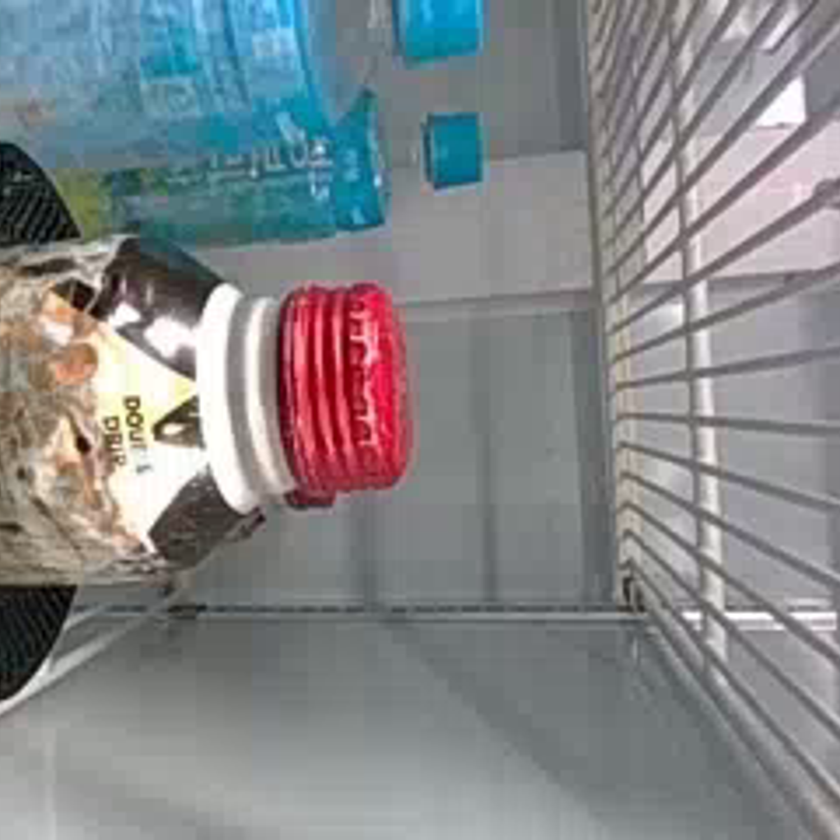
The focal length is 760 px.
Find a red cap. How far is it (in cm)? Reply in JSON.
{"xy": [344, 376], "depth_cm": 11.6}
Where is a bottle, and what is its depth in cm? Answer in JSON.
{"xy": [26, 414], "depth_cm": 11.5}
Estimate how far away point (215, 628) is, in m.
0.45
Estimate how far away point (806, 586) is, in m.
0.44
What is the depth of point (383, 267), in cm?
48.2
